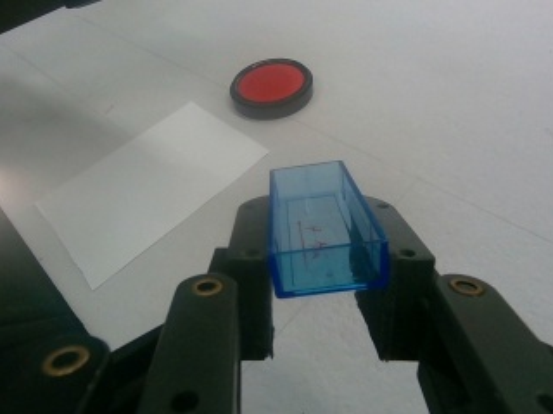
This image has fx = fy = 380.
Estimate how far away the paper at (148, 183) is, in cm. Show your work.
Physical size ≈ 14.5 cm
Opposite edges: (66, 245), (227, 125)
Size in pixels = √((227 - 66)² + (245 - 125)²) = 201 px
Depth = focal length × physical size / size in pixels = 380 × 14.5 / 201 = 27.4 cm
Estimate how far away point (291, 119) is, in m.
0.295
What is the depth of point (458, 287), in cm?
7.1
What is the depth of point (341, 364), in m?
0.177
